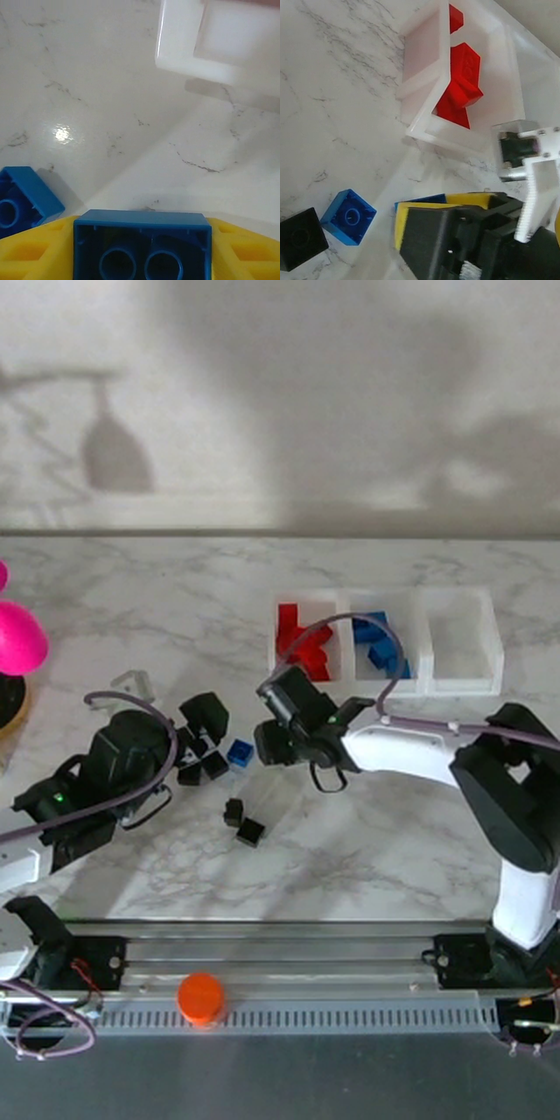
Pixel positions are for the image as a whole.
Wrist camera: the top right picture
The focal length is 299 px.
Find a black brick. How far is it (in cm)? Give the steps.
Pixel: (297, 237)
Endpoints: (287, 219), (306, 260)
Size in pixels = √((306 − 287)² + (260 − 219)²) = 45 px
Real size ≈ 3.1 cm
Depth = focal length × real size / size in pixels = 299 × 3.1 / 45 = 20.6 cm
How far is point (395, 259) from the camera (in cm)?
27.0
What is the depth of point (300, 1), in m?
0.296
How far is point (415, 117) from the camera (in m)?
0.292
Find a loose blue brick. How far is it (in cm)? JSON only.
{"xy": [348, 215], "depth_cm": 23.5}
